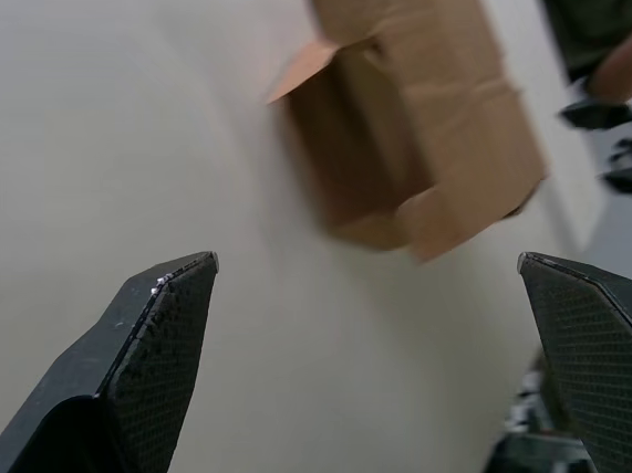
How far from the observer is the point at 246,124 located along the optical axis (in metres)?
0.173

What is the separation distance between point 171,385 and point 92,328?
0.016m

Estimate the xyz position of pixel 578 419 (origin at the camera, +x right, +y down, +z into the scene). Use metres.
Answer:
(0.045, 0.031, 0.073)

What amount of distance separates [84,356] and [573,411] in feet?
0.260

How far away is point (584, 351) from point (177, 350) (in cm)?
6.9

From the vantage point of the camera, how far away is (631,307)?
6.6 cm

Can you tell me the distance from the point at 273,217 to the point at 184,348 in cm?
9.9

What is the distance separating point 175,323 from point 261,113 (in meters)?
0.123

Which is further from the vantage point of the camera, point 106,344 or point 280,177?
point 280,177

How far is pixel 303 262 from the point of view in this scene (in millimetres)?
178

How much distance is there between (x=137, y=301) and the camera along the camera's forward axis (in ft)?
0.223

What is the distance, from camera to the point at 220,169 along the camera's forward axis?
0.161 m

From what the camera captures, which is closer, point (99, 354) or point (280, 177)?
point (99, 354)

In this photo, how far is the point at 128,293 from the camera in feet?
0.234

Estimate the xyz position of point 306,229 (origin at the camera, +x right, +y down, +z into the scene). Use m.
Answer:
(-0.004, -0.003, 0.182)

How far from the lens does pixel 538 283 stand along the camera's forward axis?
0.299ft

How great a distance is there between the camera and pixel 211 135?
161mm

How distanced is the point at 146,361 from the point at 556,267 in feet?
0.250

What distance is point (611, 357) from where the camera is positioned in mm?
65

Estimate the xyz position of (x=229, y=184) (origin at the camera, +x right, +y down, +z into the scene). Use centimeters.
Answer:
(-3.2, -1.9, 16.2)

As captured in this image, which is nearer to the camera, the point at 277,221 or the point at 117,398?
the point at 117,398
